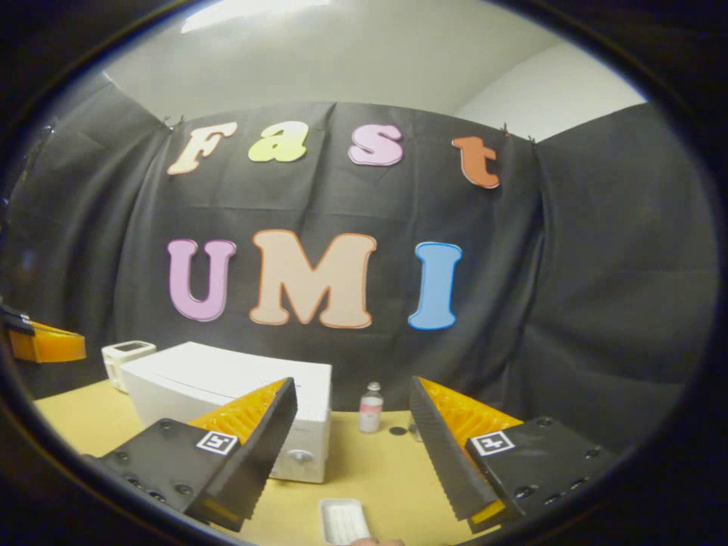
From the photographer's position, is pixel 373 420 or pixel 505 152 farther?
pixel 505 152

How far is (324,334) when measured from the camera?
726 millimetres

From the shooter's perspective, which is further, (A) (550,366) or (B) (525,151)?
(B) (525,151)

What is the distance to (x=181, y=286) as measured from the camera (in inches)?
24.54

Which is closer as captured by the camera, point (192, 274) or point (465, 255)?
point (192, 274)

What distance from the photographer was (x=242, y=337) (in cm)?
68.9

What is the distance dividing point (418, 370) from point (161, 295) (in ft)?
3.063

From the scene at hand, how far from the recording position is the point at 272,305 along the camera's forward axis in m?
0.705

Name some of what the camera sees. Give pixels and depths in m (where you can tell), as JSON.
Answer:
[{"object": "pink label", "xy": [370, 408], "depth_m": 0.583}, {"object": "white rectangular tray", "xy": [343, 521]}]

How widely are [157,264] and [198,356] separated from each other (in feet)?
1.355

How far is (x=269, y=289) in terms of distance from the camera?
2.317 feet

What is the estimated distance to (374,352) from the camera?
742 mm

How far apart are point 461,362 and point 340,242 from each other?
634mm

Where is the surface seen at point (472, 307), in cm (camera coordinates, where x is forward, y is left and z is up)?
(77.0, -37.6, -13.3)

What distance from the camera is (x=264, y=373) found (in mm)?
475

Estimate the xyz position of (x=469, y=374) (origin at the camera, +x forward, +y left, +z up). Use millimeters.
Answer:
(775, -401, -431)

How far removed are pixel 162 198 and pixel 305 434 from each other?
3.114 ft

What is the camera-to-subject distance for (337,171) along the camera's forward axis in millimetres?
762
